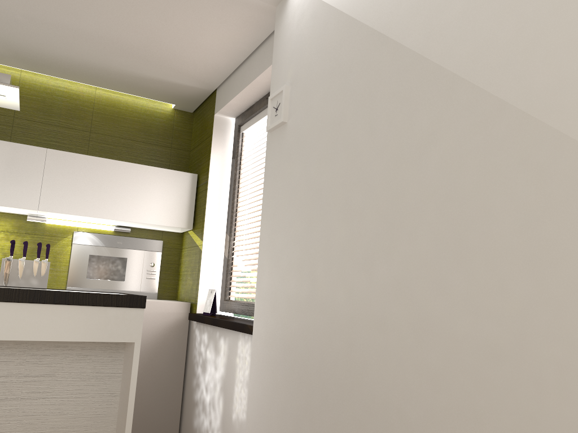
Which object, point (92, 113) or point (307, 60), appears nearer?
point (307, 60)

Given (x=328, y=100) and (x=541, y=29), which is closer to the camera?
(x=541, y=29)

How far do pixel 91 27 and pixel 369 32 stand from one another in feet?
6.30

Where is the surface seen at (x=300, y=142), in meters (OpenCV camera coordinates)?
(0.05, -0.32, 2.17)

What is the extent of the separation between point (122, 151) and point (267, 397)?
2.54m

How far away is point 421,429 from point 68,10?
2757 mm

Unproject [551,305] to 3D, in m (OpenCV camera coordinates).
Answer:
(0.55, 0.19, 1.05)

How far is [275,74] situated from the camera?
2.52m

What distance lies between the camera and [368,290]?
161 cm

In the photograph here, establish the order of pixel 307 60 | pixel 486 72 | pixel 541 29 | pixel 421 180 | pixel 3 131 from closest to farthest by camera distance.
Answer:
pixel 541 29 < pixel 486 72 < pixel 421 180 < pixel 307 60 < pixel 3 131

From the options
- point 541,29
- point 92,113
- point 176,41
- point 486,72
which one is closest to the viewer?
point 541,29

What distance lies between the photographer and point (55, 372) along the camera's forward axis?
7.00 feet

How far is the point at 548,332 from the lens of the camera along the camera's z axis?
41.1 inches

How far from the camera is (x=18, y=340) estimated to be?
208cm

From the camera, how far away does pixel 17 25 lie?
298 centimetres

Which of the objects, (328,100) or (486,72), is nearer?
(486,72)

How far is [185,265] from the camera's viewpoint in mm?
3890

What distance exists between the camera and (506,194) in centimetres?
118

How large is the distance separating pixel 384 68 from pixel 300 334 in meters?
1.04

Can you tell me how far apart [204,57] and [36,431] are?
2304mm

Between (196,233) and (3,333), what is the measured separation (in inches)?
75.8

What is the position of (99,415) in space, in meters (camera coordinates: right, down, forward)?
(-0.83, 0.87, 2.19)

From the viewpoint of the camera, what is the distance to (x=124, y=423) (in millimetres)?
2077
